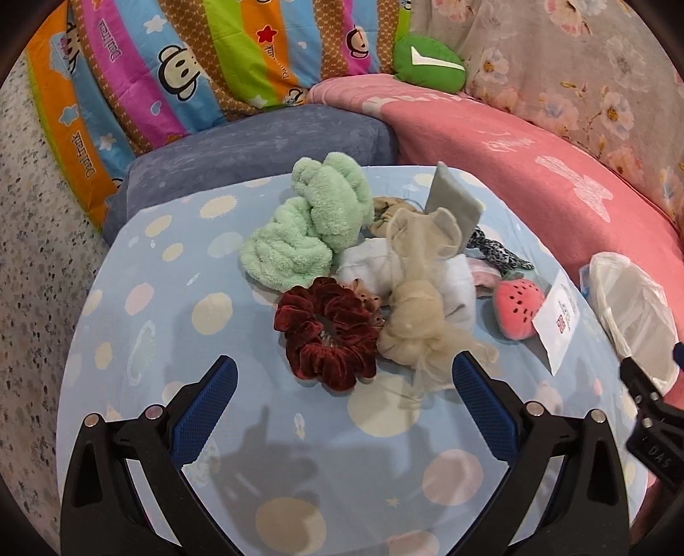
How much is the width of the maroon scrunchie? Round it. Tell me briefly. The physical width of the maroon scrunchie comes out to 7 cm.
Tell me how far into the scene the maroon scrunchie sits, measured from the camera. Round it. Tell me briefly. The maroon scrunchie has a depth from the camera of 17 cm.
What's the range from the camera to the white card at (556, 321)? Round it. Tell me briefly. The white card at (556, 321) has a depth from the camera of 19 cm.
